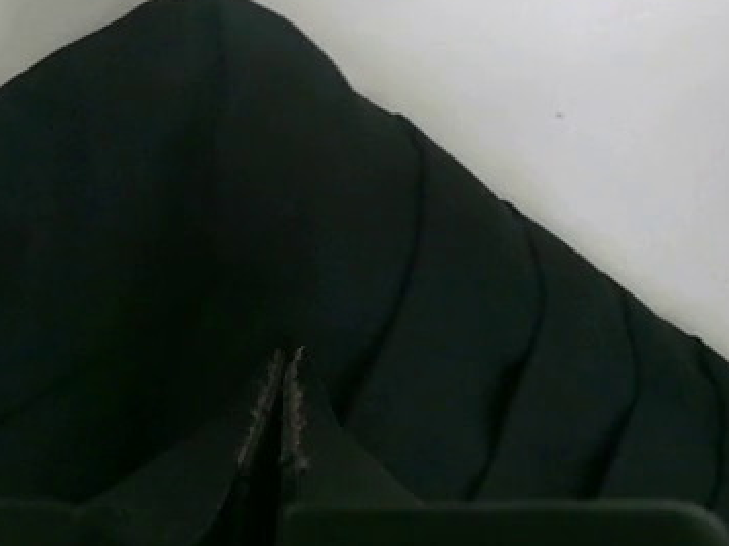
Query: What's the spatial distance between pixel (105, 162) and the clothing at (175, 180)? I need it in inches.
Result: 0.6
Query: Report the point-to-point distance between pixel (232, 154) and pixel (592, 27). I need it in inches.
Result: 4.7
Query: Now determine: pixel (400, 277) or the clothing at (175, 180), which is farther from the camera?
Result: pixel (400, 277)
Query: what is distance of pixel (265, 434) to the camera
I need it in inches.
Result: 4.2
Query: Guess how far pixel (232, 154) is from the lens. I need it in inches.
Result: 6.9
